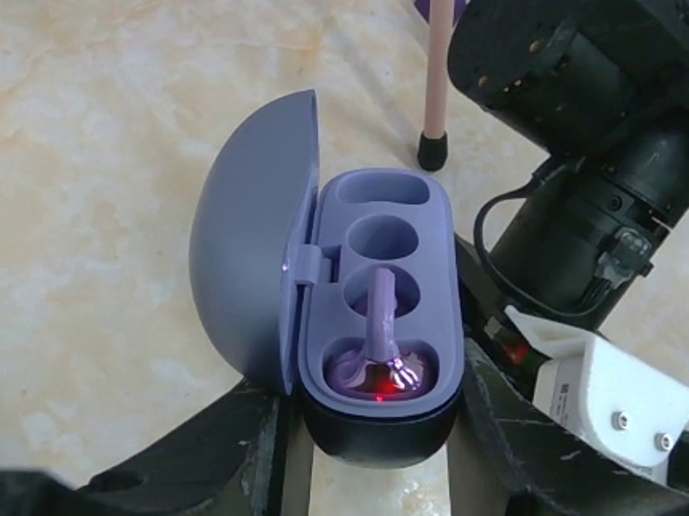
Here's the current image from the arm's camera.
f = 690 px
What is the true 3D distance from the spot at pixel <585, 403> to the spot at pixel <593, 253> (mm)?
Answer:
84 millimetres
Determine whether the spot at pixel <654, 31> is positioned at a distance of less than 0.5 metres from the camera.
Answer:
yes
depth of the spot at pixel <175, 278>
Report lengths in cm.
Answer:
38.2 centimetres
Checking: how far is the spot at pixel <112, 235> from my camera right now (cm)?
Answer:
38.1 centimetres
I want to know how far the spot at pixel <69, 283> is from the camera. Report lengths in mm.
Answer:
363 millimetres
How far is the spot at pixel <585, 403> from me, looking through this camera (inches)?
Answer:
7.9 inches
